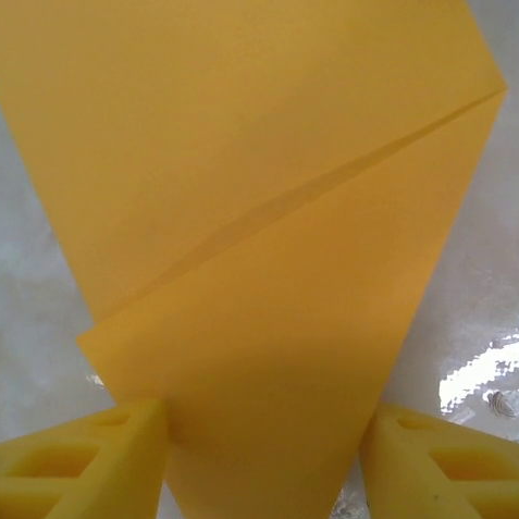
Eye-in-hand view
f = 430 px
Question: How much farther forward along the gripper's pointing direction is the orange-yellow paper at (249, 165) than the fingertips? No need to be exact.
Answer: 0.02 m forward.

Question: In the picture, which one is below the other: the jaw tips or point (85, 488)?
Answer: Point (85, 488).

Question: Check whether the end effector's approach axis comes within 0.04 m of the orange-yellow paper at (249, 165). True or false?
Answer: False.

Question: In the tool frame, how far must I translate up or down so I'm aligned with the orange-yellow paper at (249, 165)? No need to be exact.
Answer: 0.05 m up.

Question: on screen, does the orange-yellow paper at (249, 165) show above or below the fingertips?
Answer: Above.

